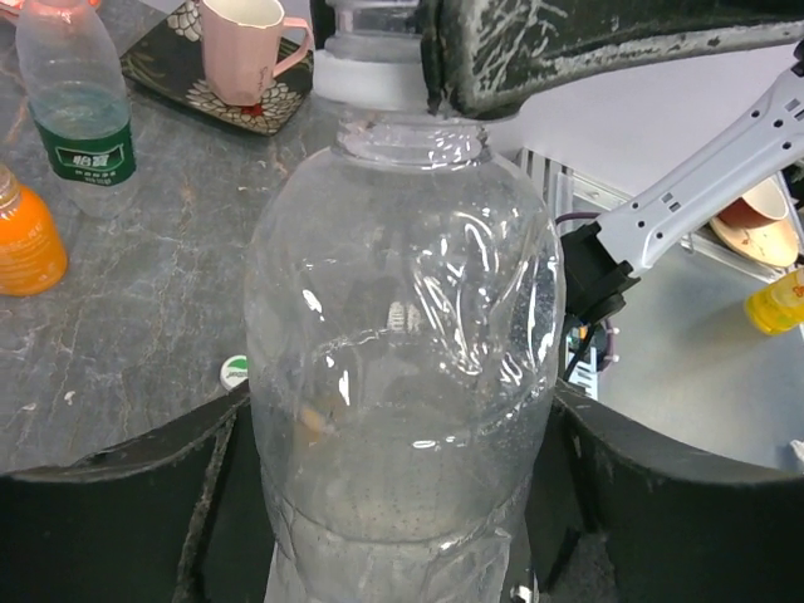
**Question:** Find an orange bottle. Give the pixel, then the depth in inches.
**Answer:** (25, 240), 14.3 inches

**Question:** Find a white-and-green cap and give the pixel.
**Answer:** (235, 369)

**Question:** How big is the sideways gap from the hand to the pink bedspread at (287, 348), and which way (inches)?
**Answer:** no pink bedspread visible

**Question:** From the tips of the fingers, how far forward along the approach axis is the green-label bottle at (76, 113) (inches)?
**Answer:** 10.3 inches

